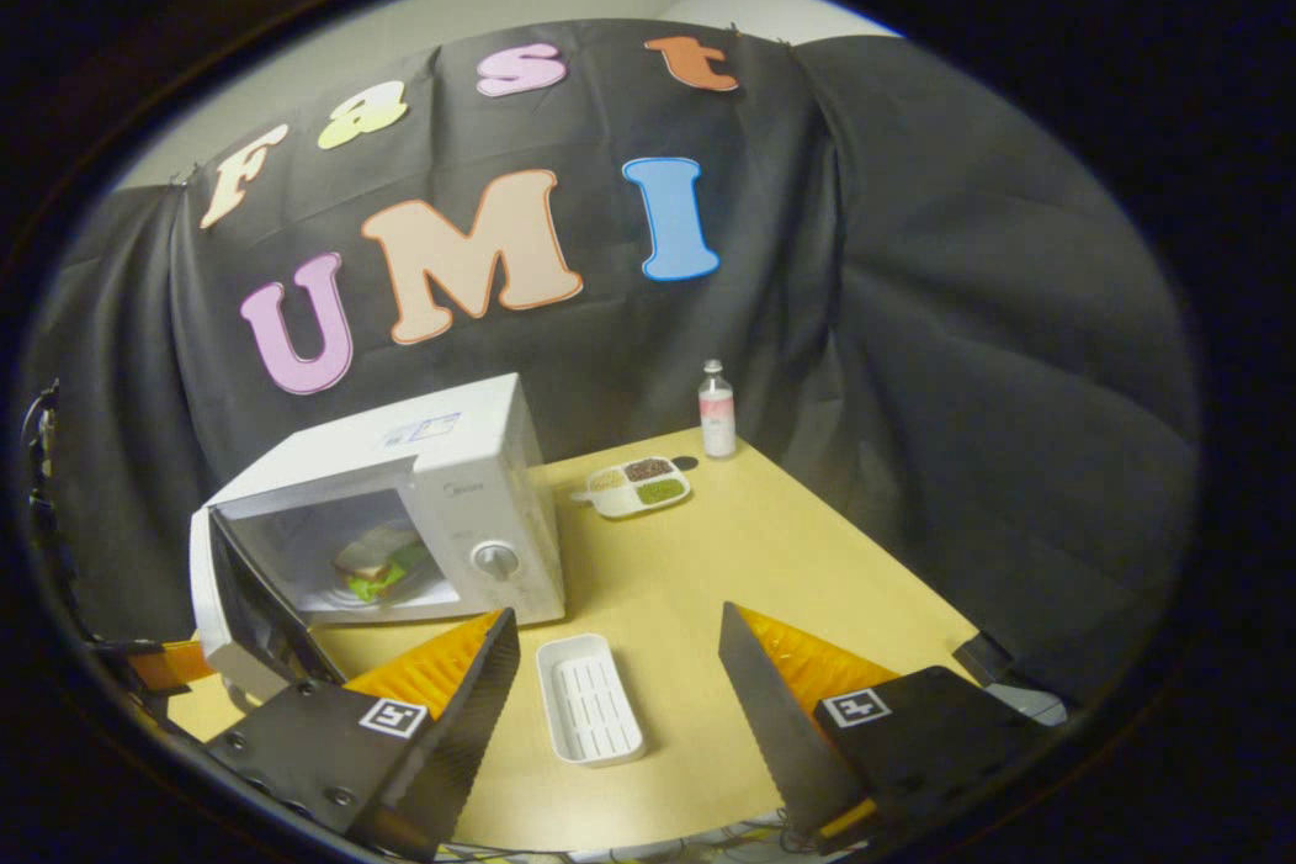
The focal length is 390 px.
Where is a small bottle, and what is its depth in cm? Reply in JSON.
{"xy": [716, 411], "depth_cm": 62.3}
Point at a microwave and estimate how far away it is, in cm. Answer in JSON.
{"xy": [439, 478], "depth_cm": 30.6}
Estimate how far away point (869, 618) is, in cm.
30.9
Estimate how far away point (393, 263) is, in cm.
52.8
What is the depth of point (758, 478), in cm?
59.1
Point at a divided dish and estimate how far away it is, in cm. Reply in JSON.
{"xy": [636, 486], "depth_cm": 62.6}
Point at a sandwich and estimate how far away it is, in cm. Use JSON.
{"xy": [377, 563], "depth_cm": 41.7}
